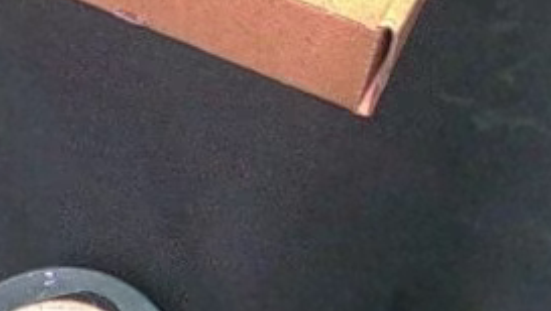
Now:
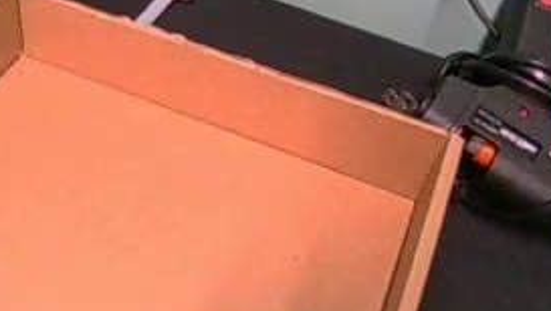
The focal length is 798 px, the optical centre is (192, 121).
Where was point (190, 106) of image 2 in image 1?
out of view
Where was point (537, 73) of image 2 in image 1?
out of view
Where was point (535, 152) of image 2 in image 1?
out of view
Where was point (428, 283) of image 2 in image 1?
out of view
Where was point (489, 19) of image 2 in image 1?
out of view
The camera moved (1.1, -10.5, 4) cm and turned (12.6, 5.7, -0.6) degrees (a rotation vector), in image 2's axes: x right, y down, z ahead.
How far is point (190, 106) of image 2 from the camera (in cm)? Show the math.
Same point in image 1: out of view, so can't triangulate
Estimated depth: about 34.4 cm
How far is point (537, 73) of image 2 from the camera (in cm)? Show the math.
Same point in image 1: out of view, so can't triangulate
Estimated depth: about 31.0 cm
